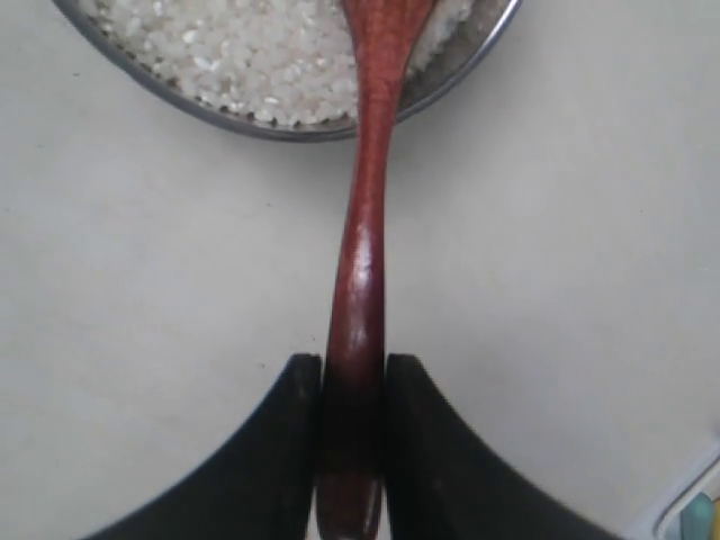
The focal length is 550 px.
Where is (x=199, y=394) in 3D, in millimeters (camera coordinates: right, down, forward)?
(-71, 66, 250)

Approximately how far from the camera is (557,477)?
41.9cm

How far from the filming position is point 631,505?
0.50m

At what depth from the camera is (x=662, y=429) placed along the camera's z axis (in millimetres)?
456

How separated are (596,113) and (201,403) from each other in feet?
0.78

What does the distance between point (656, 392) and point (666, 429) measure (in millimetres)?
58

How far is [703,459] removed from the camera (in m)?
0.52

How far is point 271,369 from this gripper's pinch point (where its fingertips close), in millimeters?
149

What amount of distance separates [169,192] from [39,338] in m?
0.07

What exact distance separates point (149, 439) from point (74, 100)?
0.15 m

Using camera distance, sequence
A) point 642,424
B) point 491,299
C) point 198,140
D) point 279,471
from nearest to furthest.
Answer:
point 279,471, point 198,140, point 491,299, point 642,424

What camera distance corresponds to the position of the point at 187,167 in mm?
205

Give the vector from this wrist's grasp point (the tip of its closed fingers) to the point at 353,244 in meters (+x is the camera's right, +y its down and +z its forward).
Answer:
(0.000, -0.032, -0.006)

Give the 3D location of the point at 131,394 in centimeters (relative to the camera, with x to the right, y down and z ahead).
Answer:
(-9.6, 6.2, 23.5)

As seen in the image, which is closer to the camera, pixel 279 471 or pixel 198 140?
pixel 279 471

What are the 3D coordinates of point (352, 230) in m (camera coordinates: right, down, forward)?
(-0.001, -0.003, 0.116)

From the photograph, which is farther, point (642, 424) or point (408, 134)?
point (642, 424)

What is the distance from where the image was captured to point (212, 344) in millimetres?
241

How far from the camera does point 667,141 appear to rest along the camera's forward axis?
0.31 metres

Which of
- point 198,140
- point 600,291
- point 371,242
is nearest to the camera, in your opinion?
point 371,242

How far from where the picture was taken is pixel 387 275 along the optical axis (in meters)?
0.27

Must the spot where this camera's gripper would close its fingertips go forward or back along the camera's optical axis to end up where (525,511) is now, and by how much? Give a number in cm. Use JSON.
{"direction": "back", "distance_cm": 5.5}

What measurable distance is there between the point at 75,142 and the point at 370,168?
4.69 inches

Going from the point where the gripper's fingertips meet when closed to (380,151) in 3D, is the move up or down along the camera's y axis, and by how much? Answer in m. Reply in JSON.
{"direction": "up", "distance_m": 0.053}

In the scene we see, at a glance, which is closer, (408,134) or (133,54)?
(133,54)

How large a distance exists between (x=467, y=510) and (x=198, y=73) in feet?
0.37

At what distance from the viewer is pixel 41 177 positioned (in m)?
0.19
